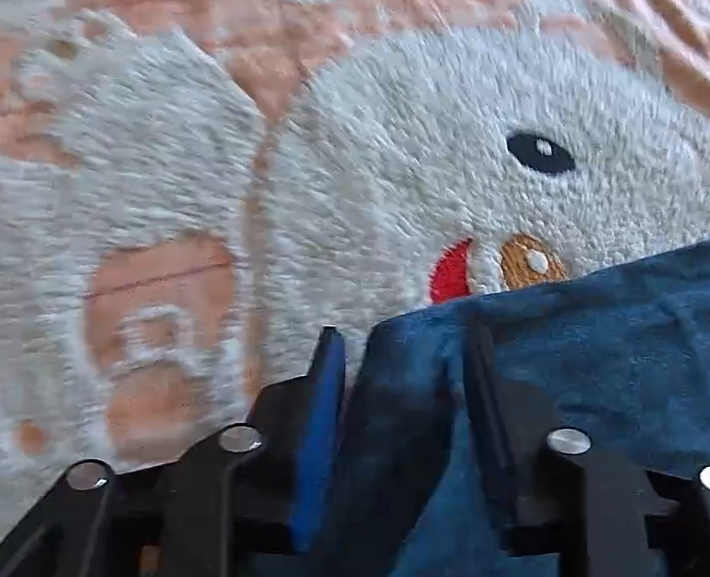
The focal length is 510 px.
Operator: I'd like the distance from the camera to the point at (x=190, y=469). Report lengths in cm. A rough figure will do. Reply in plain English.
Robot: The distance between the lens and the point at (x=190, y=469) is 7 centimetres.
Operator: How far are the point at (x=642, y=43) and the point at (x=188, y=90) from each other? Report lengths in cm. A rough figure will do. Reply in plain English.
Robot: Measured in 3D, the distance from the point at (x=642, y=43) to the point at (x=188, y=90) is 26 centimetres.
Operator: Estimate how far from the lens the point at (x=352, y=415) is. Report lengths in cm. A rough figure will do. Reply in plain English.
Robot: The range from the camera to the point at (x=352, y=415) is 12 centimetres.
Operator: how far is it the point at (x=352, y=415) to the point at (x=190, y=469)
Report lengths in cm. A rough figure will do. Reply in plain English.
Robot: Straight-line distance, the point at (x=352, y=415) to the point at (x=190, y=469): 5 centimetres.
Operator: Can you tell if the point at (x=188, y=90) is more than 9.9 centimetres away from the camera? Write 1 for yes and 0 for no.
Robot: 1
Operator: Is the camera closer to the point at (x=573, y=272) than to the point at (x=642, y=43)? Write 1 for yes and 0 for no.
Robot: 1
